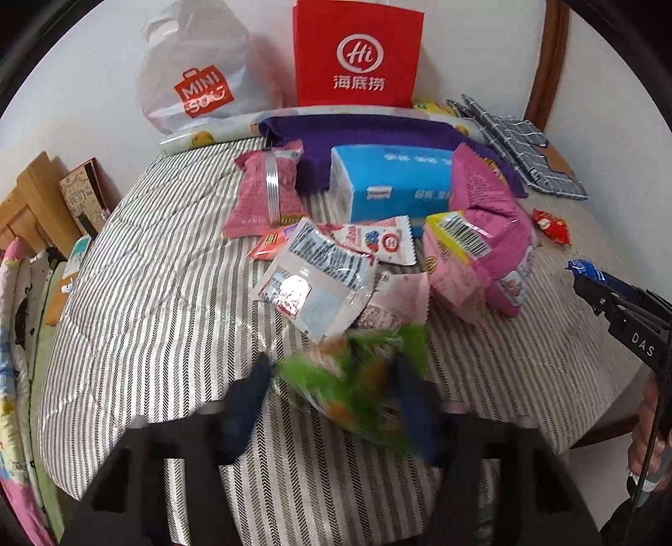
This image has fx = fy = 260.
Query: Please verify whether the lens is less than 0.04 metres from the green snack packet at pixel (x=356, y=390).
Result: No.
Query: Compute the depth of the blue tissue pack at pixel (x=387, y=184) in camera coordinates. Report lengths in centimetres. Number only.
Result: 17.0
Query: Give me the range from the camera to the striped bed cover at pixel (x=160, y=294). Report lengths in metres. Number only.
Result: 0.177
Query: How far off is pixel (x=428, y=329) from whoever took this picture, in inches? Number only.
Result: 6.5
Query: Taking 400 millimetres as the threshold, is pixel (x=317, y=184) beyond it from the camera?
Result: No.
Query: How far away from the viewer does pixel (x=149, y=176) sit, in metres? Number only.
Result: 0.316
